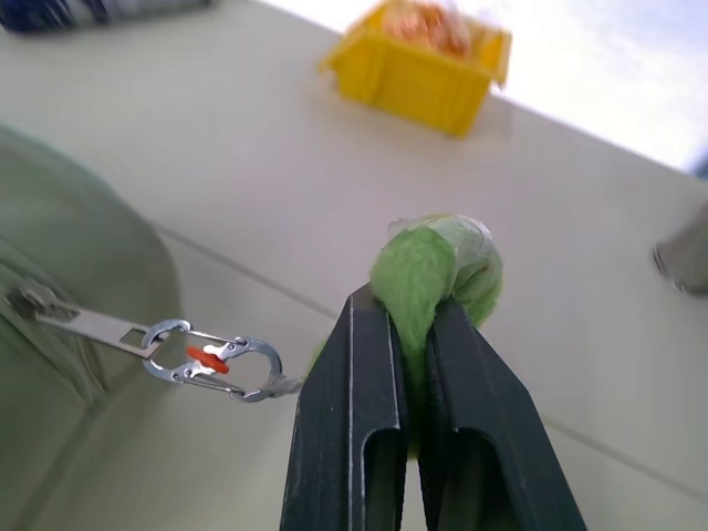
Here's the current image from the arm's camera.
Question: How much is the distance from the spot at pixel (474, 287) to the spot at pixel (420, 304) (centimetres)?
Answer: That's roughly 3 centimeters.

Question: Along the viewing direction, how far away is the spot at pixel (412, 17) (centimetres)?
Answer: It's roughly 45 centimeters from the lens.

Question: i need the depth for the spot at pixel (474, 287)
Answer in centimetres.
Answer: Roughly 10 centimeters from the viewpoint.

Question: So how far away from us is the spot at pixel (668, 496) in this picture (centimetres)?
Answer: I'd say 26 centimeters.

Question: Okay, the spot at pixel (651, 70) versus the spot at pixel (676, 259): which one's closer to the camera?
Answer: The spot at pixel (676, 259) is the nearer one.

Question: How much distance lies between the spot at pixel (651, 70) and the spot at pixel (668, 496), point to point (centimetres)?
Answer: It's about 61 centimeters.

